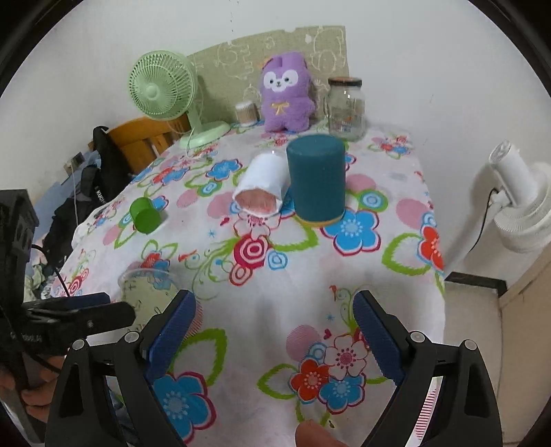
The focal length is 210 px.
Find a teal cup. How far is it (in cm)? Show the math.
Pixel: (316, 180)
Edge pixels: (290, 178), (345, 178)
Size in the image = 345 - 290 = 55 px
True size ~ 6.1 cm
Depth = focal length * true size / size in the image = 210 * 6.1 / 55 = 23.3 cm
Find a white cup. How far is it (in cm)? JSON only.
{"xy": [263, 187], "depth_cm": 25.1}
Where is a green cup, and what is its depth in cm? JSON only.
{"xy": [144, 215], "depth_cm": 30.2}
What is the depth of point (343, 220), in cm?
26.9
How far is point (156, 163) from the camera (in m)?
0.54
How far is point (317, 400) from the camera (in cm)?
13.9
